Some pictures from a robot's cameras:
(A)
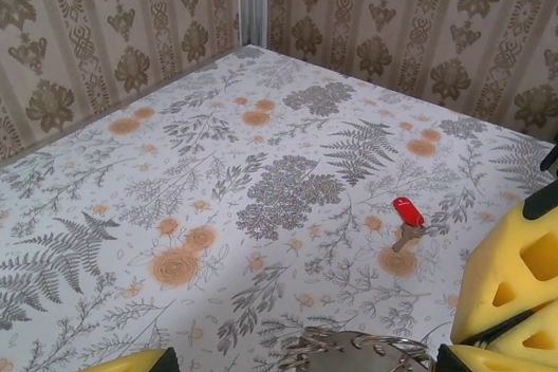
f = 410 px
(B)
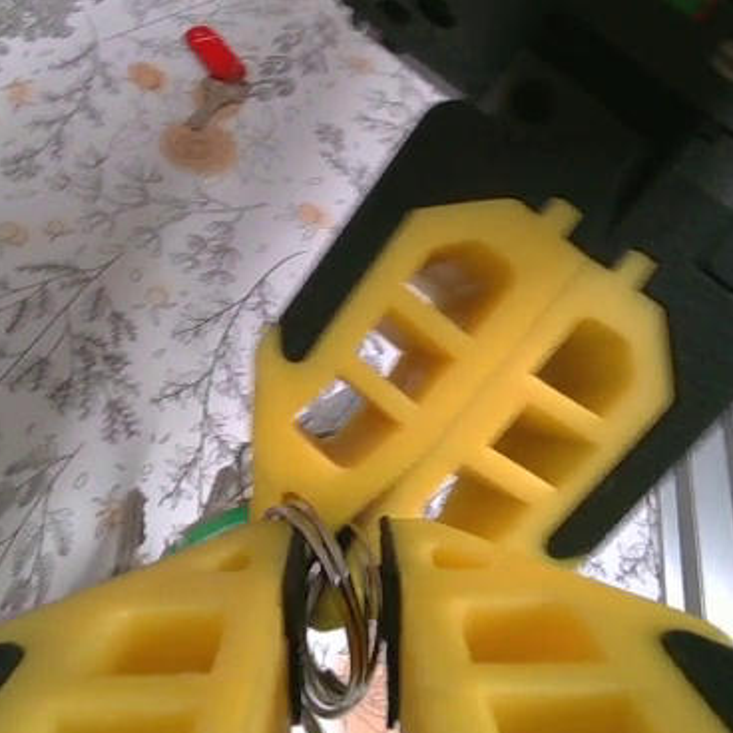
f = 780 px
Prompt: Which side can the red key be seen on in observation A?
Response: Right.

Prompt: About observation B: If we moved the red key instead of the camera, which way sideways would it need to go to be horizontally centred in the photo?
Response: Right.

